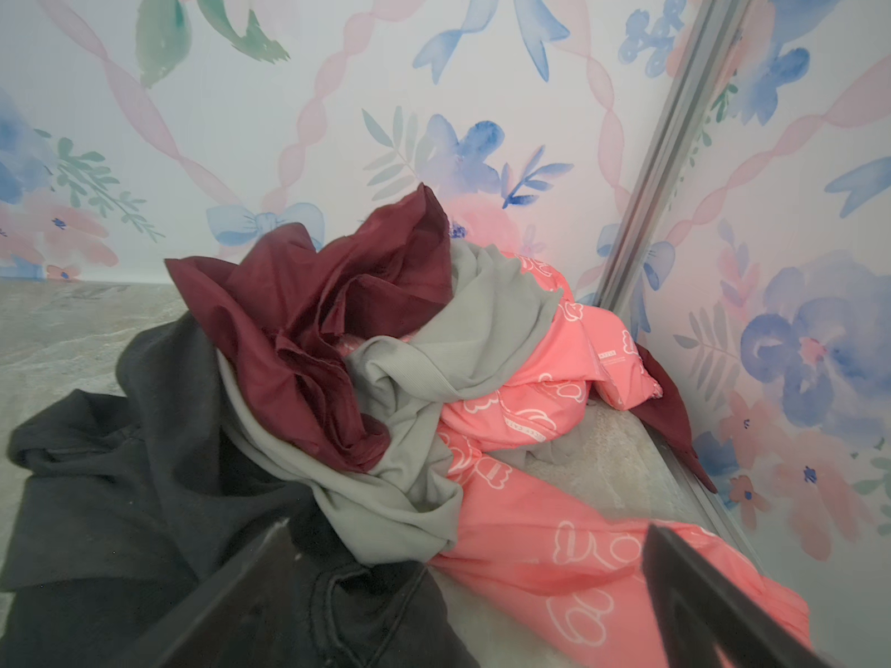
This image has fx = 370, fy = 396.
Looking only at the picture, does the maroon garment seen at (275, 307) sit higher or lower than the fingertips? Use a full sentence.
In the picture, the maroon garment seen at (275, 307) appears higher than the fingertips.

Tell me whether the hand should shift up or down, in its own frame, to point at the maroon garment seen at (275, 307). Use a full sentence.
To aim directly at the maroon garment seen at (275, 307), the end effector must shift, in its own frame, down.

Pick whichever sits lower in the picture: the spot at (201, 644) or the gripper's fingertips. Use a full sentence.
The spot at (201, 644) is lower in the picture.

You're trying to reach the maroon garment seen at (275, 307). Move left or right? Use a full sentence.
From the hand's current position, the maroon garment seen at (275, 307) is to the left.

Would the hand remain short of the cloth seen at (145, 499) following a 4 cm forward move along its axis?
Yep

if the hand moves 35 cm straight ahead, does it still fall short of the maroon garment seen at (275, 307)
Nope

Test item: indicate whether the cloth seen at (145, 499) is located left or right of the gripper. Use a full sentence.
To center on the cloth seen at (145, 499), the arm must translate left.

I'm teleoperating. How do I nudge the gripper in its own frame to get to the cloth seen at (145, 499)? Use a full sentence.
The hand-frame displacement from the fingertips to the cloth seen at (145, 499) is 16.3 cm left, 7.0 cm down and 7.6 cm forward.

